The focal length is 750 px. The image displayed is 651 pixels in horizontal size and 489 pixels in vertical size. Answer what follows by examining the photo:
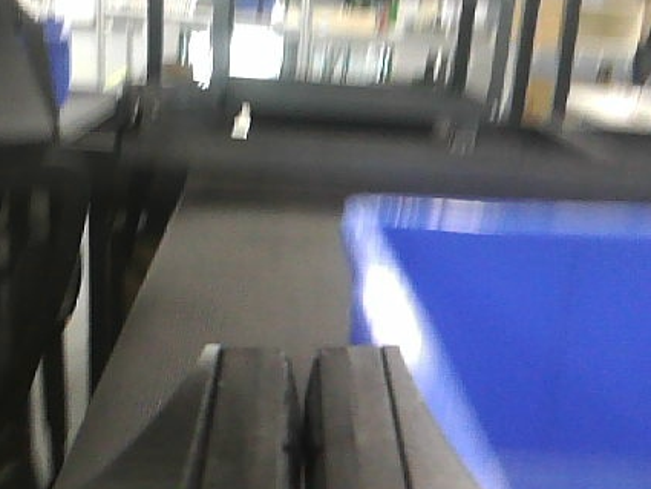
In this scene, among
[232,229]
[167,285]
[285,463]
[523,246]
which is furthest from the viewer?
[232,229]

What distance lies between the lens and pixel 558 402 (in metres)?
0.491

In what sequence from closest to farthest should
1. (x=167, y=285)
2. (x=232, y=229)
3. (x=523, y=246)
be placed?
(x=523, y=246) → (x=167, y=285) → (x=232, y=229)

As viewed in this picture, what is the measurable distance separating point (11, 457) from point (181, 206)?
35.5 cm

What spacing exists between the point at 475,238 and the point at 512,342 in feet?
0.234

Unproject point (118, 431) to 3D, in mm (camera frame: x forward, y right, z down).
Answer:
(511, -137, 123)

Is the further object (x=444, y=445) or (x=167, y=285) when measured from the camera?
(x=167, y=285)

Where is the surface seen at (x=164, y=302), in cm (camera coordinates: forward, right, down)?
(71.9, -15.3, 5.5)

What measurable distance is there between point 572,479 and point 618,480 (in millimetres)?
29

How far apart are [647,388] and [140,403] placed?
1.100 feet

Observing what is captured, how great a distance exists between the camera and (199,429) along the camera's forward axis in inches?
3.52

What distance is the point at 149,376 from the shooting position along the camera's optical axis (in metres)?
0.588

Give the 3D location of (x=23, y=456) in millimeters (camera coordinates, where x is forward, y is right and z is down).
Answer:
(849, -333, 231)

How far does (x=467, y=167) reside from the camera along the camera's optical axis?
1.019 meters

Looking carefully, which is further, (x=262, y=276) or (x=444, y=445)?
(x=262, y=276)

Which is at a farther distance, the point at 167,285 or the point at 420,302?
the point at 167,285

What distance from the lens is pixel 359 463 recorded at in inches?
3.32

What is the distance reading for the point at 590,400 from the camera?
0.492 metres

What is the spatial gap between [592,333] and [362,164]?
567 millimetres

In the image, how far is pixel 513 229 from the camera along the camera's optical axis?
1.482 feet

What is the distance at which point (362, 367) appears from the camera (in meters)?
0.103

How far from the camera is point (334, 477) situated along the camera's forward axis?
0.083m

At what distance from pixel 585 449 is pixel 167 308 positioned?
37.6cm
